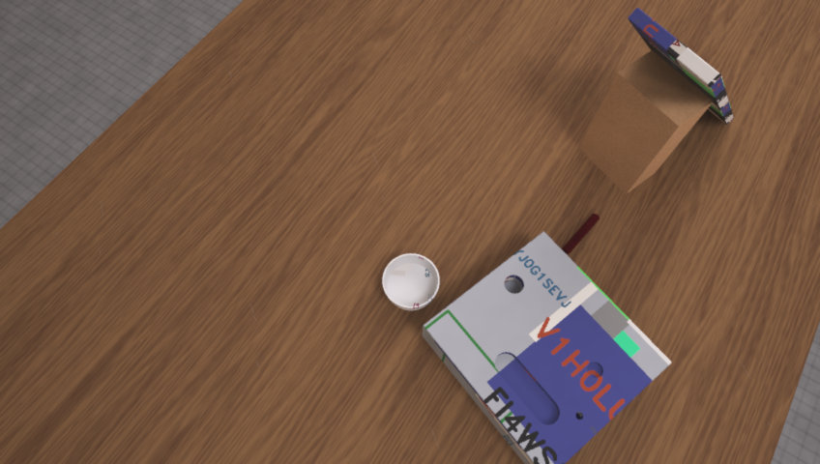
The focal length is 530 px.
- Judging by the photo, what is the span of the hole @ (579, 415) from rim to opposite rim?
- 0.5 cm
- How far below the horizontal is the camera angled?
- 66°
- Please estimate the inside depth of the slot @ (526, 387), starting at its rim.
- 0.5 cm
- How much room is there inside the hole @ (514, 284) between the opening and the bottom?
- 1.4 cm
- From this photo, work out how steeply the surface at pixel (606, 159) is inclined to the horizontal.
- 90°
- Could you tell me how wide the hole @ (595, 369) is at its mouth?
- 1.0 cm
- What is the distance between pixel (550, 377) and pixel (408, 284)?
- 11.7 cm
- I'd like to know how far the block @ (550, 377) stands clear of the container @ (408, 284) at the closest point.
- 1.3 cm
